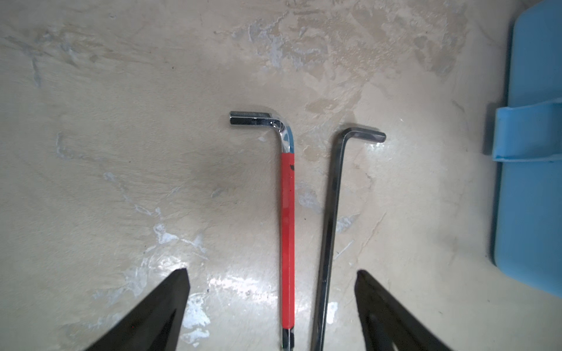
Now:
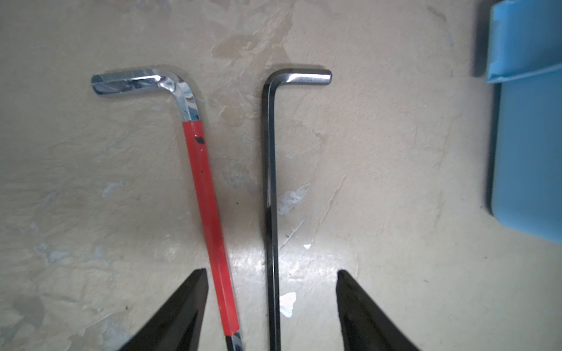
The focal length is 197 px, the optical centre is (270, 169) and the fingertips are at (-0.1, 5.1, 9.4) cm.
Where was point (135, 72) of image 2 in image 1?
[261, 114]
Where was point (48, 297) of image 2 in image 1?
[152, 270]
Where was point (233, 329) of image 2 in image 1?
[291, 323]
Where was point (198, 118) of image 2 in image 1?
[293, 151]
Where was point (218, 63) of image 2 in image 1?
[308, 115]
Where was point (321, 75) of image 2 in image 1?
[379, 135]
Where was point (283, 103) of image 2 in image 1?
[348, 150]
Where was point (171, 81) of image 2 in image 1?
[281, 124]
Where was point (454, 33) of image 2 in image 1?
[469, 121]
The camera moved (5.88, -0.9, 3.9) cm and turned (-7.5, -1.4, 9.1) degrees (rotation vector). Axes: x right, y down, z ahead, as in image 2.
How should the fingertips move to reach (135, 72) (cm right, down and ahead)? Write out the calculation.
Same point in image 1: (261, 114)
Lens distortion: small
With the camera's turn undone = (261, 114) rotated by (7.5, 1.4, -9.1) degrees = (254, 87)
Disparity in x = 254 − 135 = 119 px
Pixels from centre = 254 − 270 = -16 px
Depth = (focal length × move right − pixels from centre × move ahead) / disparity = (197 × 5.88 − (-16) × 3.9) / 119 = (1158.36 − (-62.4)) / 119 = 1220.76 / 119 = 10.3 cm
Right of the camera ≈ -7.0 cm
Down from the camera ≈ -4.8 cm
Offset = (right, down, depth) − fingertips = (-7.0, -4.8, 10.3) − (-0.1, 5.1, 9.4) = (-6.9, -9.9, 0.9) cm
Between the fingers? no
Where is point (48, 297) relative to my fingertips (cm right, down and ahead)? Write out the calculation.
Same point in image 1: (152, 270)
Lens distortion: small
With the camera's turn undone = (152, 270) rotated by (7.5, 1.4, -9.1) degrees = (179, 254)
Disparity in x = 179 − 48 = 131 px
Pixels from centre = 179 − 270 = -91 px
Depth = (focal length × move right − pixels from centre × move ahead) / disparity = (197 × 5.88 − (-91) × 3.9) / 131 = (1158.36 − (-354.9)) / 131 = 1513.26 / 131 = 11.6 cm
Right of the camera ≈ -13.1 cm
Down from the camera ≈ 7.1 cm
Offset = (right, down, depth) − fingertips = (-13.1, 7.1, 11.6) − (-0.1, 5.1, 9.4) = (-13.0, 2.0, 2.2) cm
Between the fingers? no
